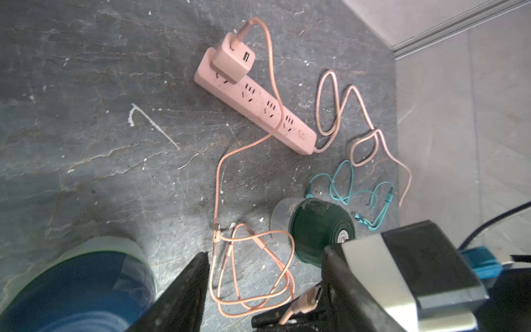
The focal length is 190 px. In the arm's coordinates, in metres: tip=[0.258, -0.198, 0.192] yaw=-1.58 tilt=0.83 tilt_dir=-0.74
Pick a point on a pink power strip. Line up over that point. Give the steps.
Pink power strip: at (244, 96)
Spot straight below the gripper: (265, 263)
Gap right in the image ≈ 0.069 m (measured in the arm's xy plane; from this camera angle, the point appears left of the landing spot)
Gap up in the image ≈ 0.155 m
Image right, in the arm's axes = (cos(yaw), sin(yaw)) = (cos(-1.58), sin(-1.58)) = (-0.009, -1.000)
Image up, in the arm's axes = (-sin(yaw), cos(yaw)) = (1.000, -0.009)
Move = gap right × image right + gap up × image up = 0.069 × (-0.009, -1.000) + 0.155 × (1.000, -0.009) = (0.154, -0.070) m
Target = tip + move = (0.258, -0.198) + (0.154, -0.070) = (0.412, -0.268) m
Distance to move = √(0.154² + (-0.070)²) = 0.169 m
Lined up before moving (within 0.02 m)? 0.169 ≥ 0.02, so no
